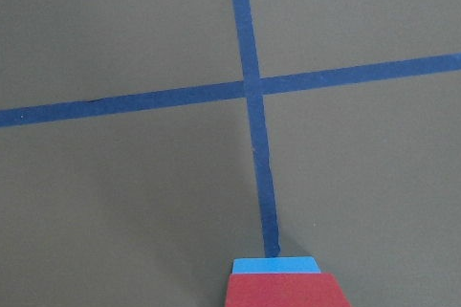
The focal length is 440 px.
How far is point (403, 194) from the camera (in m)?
0.266
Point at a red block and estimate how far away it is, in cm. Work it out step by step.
Position in the image: (286, 296)
Edges: (226, 298), (344, 295)
Span in the image = √((344 - 226)² + (298 - 295)²) = 118 px
True span ≈ 5.1 cm
Distance from the camera = focal length × true span / span in the image = 440 × 5.1 / 118 = 19.0 cm
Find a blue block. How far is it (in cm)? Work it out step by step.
Position in the image: (283, 263)
Edges: (233, 266), (316, 264)
Span in the image = √((316 - 233)² + (266 - 264)²) = 83 px
True span ≈ 4.7 cm
Distance from the camera = focal length × true span / span in the image = 440 × 4.7 / 83 = 24.9 cm
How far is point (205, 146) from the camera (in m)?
0.262
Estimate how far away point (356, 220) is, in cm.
26.6
